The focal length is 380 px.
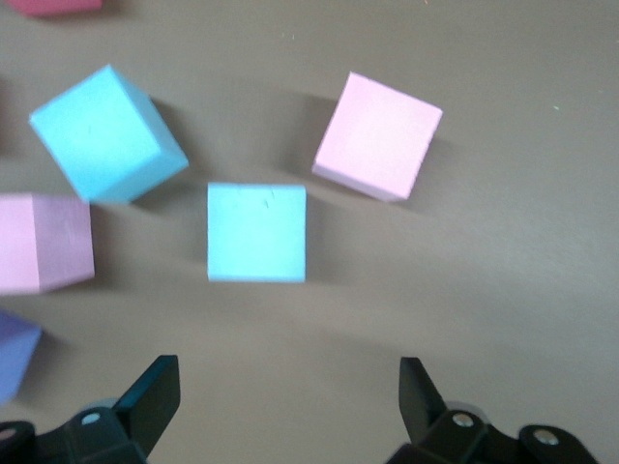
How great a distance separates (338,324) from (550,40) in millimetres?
277

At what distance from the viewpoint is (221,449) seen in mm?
304

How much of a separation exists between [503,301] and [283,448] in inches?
8.47

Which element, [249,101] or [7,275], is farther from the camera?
[249,101]

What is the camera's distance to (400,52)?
0.287 m

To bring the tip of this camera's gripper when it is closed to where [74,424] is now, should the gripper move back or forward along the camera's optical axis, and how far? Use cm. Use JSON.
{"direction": "back", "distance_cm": 6.3}

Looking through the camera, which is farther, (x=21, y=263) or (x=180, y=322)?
(x=180, y=322)

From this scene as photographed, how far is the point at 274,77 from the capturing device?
0.940 ft

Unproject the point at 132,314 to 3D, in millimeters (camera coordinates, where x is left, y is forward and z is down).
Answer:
(143, 296, 62)

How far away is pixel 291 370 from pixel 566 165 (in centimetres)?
27.3

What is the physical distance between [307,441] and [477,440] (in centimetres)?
24.4

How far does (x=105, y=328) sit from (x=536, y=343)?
1.140 ft

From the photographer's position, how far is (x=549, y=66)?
11.40 inches

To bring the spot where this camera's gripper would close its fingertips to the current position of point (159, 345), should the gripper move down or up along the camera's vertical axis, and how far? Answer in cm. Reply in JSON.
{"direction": "down", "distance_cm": 2.5}

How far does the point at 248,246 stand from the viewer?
23.3 cm

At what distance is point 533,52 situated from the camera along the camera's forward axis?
0.947 ft

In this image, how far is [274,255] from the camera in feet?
0.769

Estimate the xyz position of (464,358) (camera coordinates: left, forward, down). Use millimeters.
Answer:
(-124, 303, 99)

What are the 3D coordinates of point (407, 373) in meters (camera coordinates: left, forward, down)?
(-0.035, 0.139, 0.051)

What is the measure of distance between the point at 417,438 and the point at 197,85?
0.900ft

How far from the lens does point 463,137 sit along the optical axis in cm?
29.2

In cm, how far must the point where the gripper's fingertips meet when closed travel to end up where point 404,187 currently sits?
13.4

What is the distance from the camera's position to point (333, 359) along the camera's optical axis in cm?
30.1

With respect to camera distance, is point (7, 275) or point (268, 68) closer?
point (7, 275)

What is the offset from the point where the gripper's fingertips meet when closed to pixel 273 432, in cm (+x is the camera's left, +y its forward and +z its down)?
(2.2, 14.0, 9.8)
